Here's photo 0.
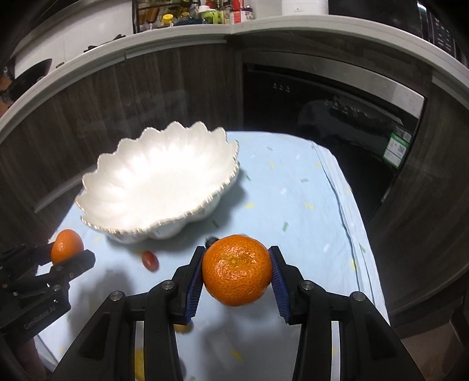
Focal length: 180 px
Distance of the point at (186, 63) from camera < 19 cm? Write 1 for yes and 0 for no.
0
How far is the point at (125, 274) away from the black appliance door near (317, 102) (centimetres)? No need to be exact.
54
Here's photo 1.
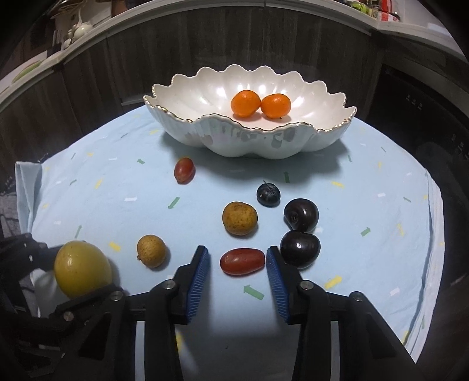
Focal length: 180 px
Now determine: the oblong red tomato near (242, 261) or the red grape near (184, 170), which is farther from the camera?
red grape
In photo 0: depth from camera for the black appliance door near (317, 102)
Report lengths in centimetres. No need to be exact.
38
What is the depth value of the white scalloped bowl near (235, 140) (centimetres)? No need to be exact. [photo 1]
14
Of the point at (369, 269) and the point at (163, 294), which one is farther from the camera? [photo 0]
point at (369, 269)
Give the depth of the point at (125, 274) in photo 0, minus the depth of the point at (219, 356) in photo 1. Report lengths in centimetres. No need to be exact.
11
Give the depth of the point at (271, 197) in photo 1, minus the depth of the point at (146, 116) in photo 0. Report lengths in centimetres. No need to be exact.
-36
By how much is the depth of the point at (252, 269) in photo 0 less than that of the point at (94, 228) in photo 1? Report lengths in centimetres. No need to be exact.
5
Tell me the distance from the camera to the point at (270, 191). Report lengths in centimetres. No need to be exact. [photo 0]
29
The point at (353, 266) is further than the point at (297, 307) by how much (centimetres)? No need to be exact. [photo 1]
5
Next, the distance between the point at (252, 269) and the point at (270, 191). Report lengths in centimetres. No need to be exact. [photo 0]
21
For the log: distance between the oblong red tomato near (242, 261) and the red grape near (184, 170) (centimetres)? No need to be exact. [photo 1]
11
